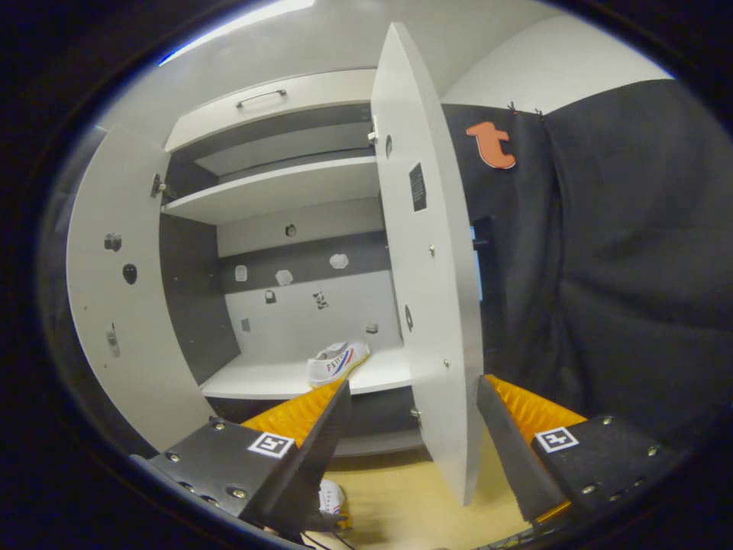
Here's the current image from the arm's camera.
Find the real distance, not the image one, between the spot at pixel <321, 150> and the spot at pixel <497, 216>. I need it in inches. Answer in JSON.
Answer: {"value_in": 25.2}
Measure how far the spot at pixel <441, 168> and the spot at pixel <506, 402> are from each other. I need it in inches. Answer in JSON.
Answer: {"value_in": 6.1}
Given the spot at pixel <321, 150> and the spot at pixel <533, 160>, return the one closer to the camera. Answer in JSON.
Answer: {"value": "spot at pixel <321, 150>"}
